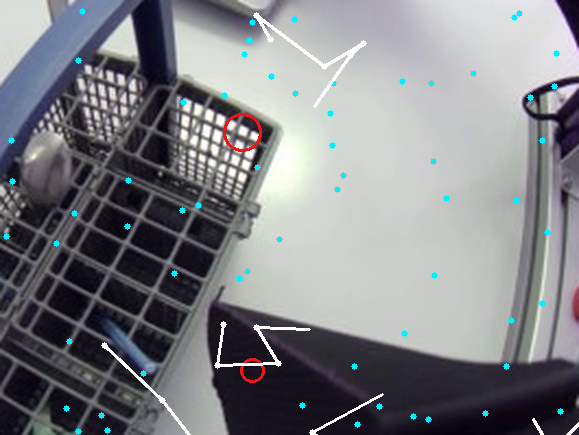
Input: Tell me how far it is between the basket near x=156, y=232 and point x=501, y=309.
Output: About 12.1 inches.
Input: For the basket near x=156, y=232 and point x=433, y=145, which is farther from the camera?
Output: Point x=433, y=145.
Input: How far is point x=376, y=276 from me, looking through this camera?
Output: About 14.7 inches.
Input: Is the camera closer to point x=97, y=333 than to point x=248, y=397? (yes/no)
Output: No.
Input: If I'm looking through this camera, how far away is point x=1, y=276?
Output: About 7.7 inches.
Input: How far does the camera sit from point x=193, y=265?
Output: About 9.5 inches.
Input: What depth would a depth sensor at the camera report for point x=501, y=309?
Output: About 15.4 inches.
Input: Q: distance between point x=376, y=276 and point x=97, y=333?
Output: About 9.1 inches.
